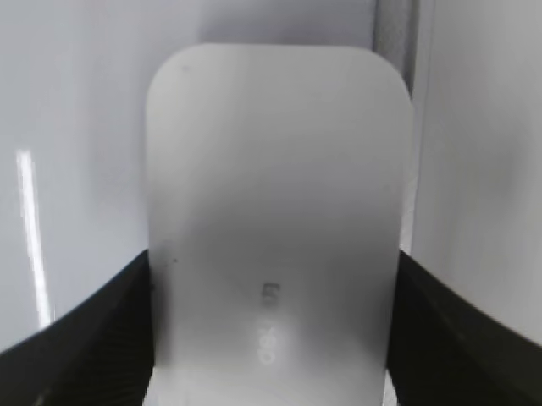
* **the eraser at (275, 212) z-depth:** 0.095 m
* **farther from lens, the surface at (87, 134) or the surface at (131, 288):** The surface at (87, 134)
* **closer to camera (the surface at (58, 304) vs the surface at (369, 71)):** The surface at (369, 71)
